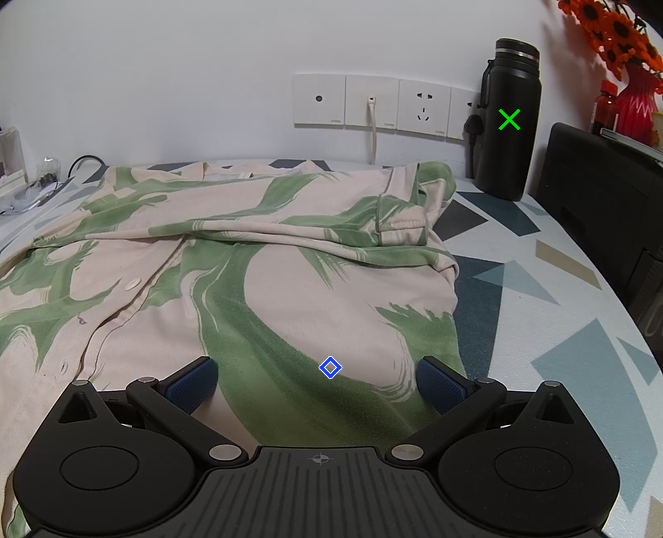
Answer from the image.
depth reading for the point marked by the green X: 13 inches
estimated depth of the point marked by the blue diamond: 6 inches
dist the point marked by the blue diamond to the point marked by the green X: 17 inches
